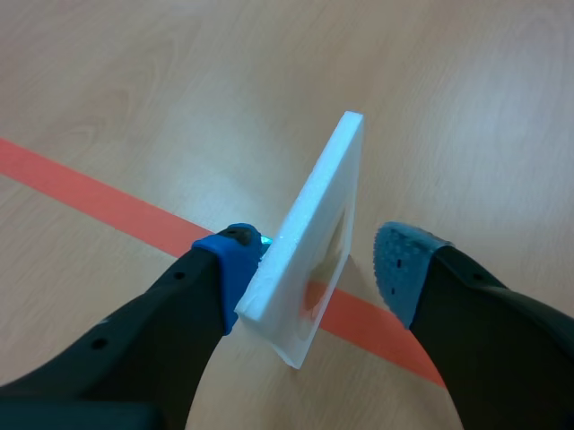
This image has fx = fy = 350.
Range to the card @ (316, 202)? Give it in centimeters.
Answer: Around 8.6cm.
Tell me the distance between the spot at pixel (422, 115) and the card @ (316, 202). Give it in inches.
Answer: approx 5.8in
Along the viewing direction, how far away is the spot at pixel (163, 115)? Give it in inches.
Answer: Depth: 8.4in.
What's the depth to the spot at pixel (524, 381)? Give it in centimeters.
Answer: The spot at pixel (524, 381) sits about 7.4cm away.
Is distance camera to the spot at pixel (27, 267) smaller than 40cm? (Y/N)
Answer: Y
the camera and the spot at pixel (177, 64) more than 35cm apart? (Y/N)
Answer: N
